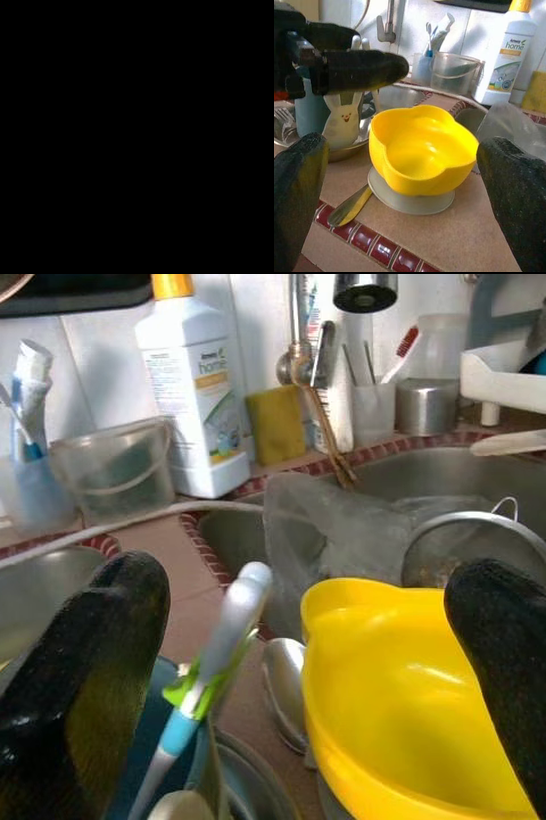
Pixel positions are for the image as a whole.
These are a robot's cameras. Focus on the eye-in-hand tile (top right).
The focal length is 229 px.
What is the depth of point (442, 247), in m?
0.192
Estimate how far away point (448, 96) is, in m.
0.572
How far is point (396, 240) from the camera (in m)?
0.195
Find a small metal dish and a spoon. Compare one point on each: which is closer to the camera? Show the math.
Small metal dish: at (345, 149), depth ≈ 26.0 cm
Spoon: at (350, 206), depth ≈ 21.9 cm
Compare the depths: 21.9 < 26.0
Answer: spoon
